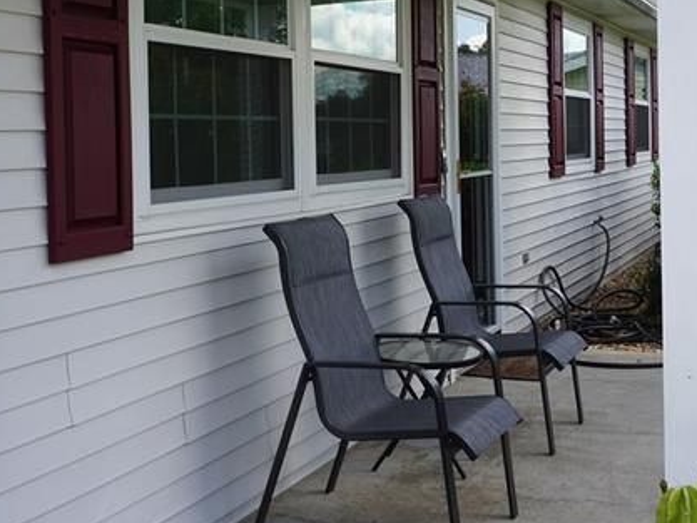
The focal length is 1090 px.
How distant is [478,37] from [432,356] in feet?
10.9

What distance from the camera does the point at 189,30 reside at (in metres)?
3.68

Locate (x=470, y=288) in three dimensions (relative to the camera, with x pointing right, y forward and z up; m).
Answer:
(0.61, 5.48, -0.13)

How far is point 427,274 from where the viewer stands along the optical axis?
515 cm

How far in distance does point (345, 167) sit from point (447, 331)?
0.93m

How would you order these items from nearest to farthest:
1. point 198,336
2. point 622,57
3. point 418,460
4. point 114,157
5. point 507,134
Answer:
point 114,157, point 198,336, point 418,460, point 507,134, point 622,57

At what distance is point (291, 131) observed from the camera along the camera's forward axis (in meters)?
4.42

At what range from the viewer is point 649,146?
529 inches

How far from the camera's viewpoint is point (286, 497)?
4.32 meters

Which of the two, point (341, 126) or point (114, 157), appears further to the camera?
point (341, 126)

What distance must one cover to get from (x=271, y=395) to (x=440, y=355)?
0.68m

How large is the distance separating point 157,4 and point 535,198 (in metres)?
5.11

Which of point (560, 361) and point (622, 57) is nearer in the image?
point (560, 361)

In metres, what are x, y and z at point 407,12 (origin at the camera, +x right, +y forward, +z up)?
(0.31, 5.58, 1.30)

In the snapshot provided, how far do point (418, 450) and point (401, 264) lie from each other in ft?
3.63

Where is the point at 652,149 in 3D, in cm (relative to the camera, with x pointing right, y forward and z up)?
(391, 1388, 145)

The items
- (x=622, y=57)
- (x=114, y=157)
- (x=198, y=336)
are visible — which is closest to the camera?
(x=114, y=157)

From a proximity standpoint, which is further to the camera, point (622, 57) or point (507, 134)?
point (622, 57)

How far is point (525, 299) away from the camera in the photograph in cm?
791

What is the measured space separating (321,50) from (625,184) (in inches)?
311

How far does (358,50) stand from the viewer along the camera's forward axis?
200 inches

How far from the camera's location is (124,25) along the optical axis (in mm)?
3225

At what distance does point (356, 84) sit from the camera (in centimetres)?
511
